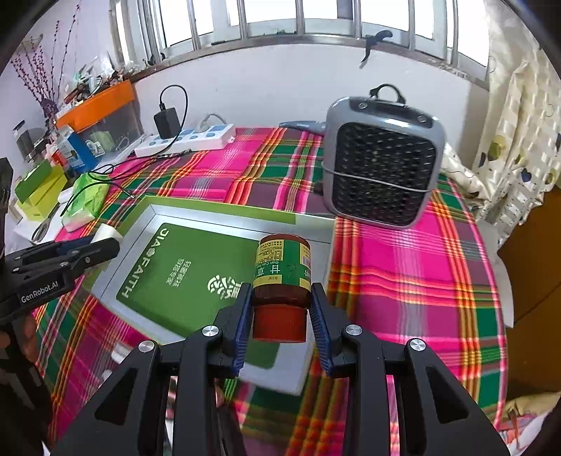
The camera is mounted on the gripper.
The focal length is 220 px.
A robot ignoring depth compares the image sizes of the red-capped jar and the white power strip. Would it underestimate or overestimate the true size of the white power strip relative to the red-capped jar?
Underestimate.
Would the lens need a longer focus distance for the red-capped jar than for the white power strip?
No.
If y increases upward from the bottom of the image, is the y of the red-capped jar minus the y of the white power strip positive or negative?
Negative.
